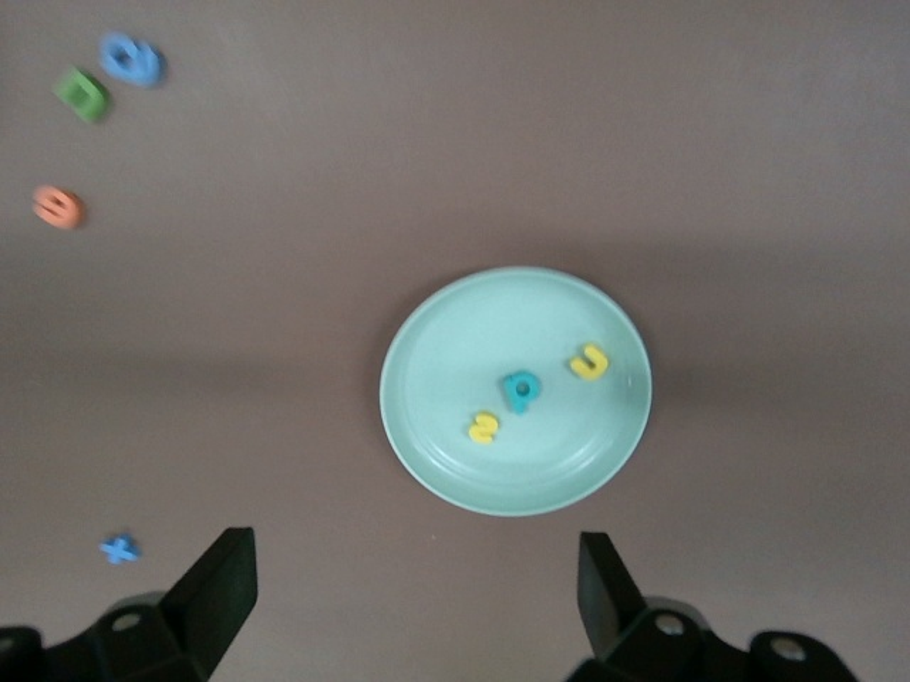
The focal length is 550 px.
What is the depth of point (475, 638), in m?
0.52
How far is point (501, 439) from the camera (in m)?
0.44
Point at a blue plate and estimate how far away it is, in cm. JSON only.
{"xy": [494, 326], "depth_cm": 40.4}
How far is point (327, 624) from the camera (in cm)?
51.4
